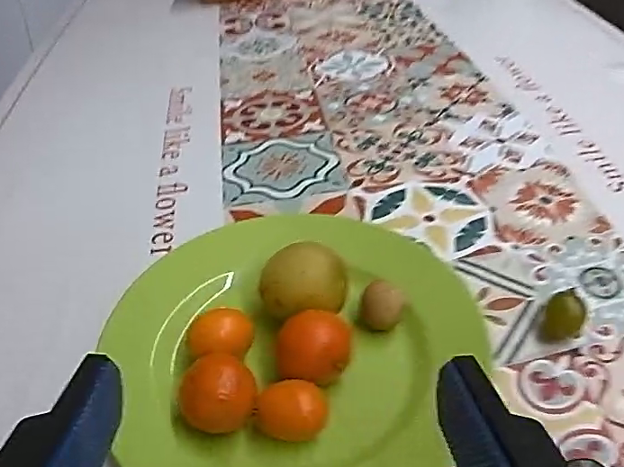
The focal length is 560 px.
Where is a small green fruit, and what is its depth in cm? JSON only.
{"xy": [565, 315], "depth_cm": 29.0}
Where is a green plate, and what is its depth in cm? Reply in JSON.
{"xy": [375, 463], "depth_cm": 24.4}
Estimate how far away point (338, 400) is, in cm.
28.3
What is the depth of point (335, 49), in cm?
64.9
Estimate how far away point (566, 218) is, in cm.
38.2
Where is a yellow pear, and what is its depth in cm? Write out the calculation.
Position in the image: (302, 281)
Opposite edges: (258, 286), (346, 273)
Apparent span = sqrt((346 - 258)^2 + (286 - 273)^2) = 89 px
Physical span ≈ 5.0 cm
Depth = focal length * physical span / apparent span = 560 * 5.0 / 89 = 31.5 cm
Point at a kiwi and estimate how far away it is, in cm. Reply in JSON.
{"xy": [383, 305], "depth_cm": 30.5}
